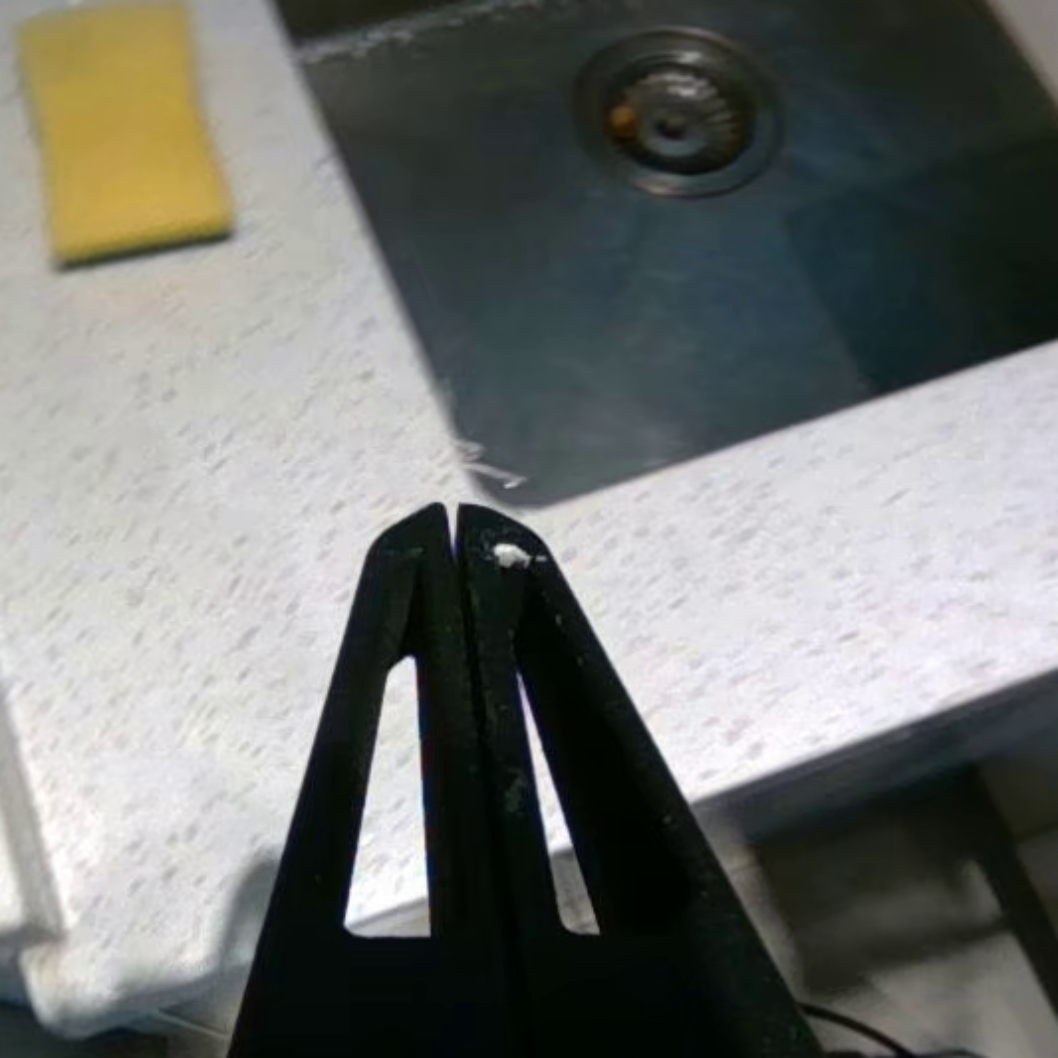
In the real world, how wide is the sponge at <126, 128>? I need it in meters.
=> 0.055 meters
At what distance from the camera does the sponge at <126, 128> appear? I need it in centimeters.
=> 43.1 centimeters
